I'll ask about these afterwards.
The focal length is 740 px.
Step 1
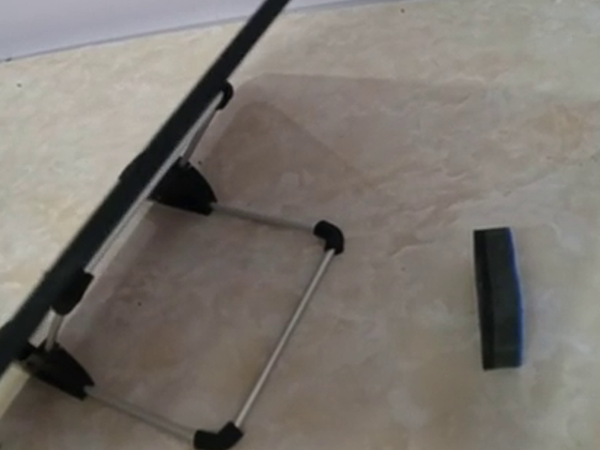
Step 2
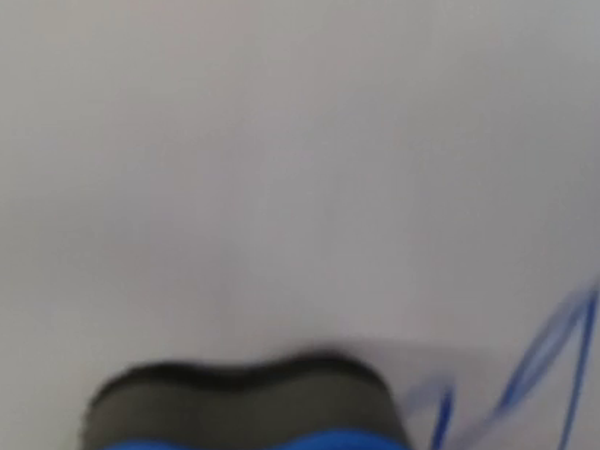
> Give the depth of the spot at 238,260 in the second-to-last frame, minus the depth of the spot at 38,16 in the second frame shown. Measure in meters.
0.386
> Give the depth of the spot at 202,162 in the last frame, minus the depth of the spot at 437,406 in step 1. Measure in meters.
-0.284
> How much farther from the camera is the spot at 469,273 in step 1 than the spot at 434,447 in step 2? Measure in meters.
0.313
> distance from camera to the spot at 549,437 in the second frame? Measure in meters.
0.107
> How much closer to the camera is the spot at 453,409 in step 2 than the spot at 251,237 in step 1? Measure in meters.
0.369
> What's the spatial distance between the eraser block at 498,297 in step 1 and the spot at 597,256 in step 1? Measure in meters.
0.087
